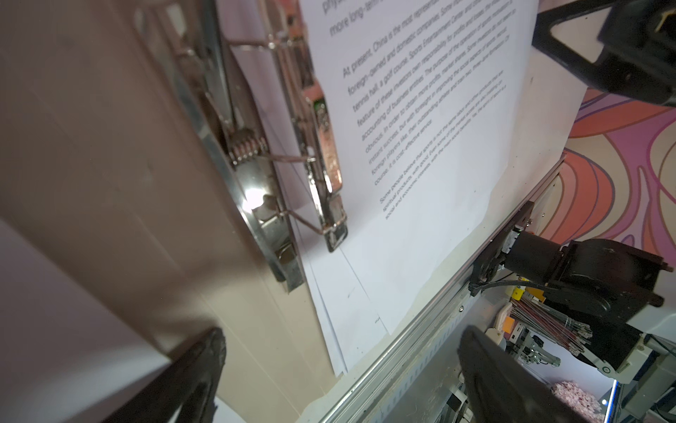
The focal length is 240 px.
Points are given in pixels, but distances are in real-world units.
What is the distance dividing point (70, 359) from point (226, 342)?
1.80 inches

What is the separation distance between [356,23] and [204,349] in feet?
0.400

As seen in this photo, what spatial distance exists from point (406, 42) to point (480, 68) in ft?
0.264

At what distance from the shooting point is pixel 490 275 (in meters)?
0.346

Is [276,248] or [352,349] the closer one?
[276,248]

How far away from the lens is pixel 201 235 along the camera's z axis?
79mm

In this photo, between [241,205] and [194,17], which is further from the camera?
[241,205]

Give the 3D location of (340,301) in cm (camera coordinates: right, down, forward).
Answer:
(0.1, 5.2, 14.3)

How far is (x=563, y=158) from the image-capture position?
20.32 inches

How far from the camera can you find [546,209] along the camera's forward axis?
58.9cm

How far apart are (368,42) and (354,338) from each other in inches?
6.57

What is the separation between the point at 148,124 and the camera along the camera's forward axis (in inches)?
2.39

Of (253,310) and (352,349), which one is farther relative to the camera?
(352,349)

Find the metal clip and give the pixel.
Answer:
[323,192]

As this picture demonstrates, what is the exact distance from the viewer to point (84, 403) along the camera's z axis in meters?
0.073

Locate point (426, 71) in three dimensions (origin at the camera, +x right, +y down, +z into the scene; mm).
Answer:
(44, -65, 120)

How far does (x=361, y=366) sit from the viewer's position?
19.8 centimetres

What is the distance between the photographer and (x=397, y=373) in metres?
0.263
